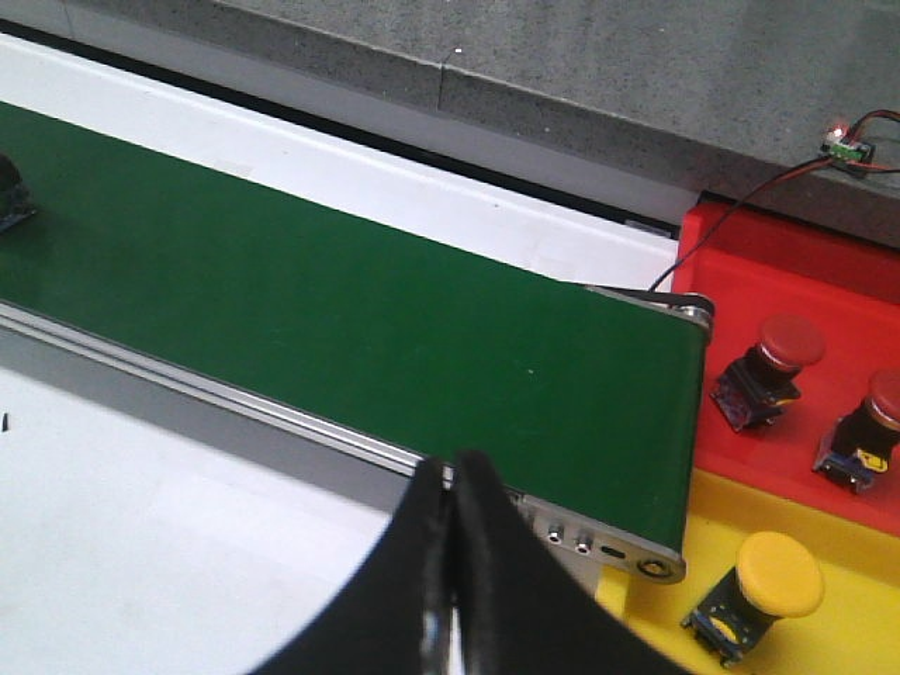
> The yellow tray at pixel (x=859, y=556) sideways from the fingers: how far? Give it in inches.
right: 8.8 inches
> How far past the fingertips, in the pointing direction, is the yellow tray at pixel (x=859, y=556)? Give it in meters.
0.220 meters
